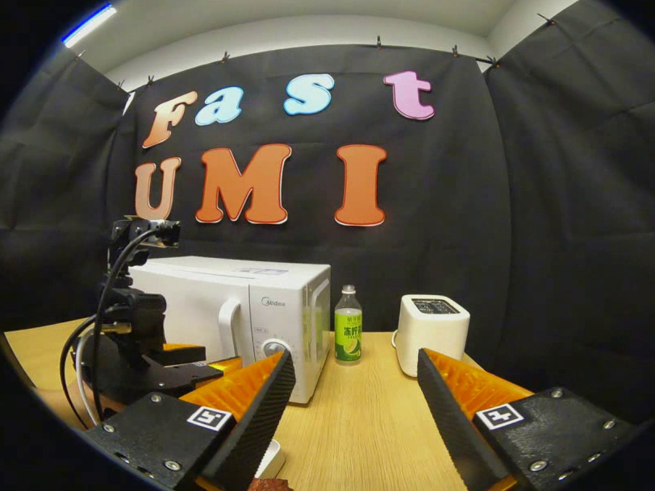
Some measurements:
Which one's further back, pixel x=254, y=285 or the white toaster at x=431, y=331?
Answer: the white toaster at x=431, y=331
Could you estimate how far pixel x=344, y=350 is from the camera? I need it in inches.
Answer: 19.9 in
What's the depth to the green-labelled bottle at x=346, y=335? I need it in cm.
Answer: 50.2 cm
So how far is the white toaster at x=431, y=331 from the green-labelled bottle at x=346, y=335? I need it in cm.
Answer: 18.0 cm
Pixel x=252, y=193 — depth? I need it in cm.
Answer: 77.8 cm
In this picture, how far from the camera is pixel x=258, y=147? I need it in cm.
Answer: 77.6 cm
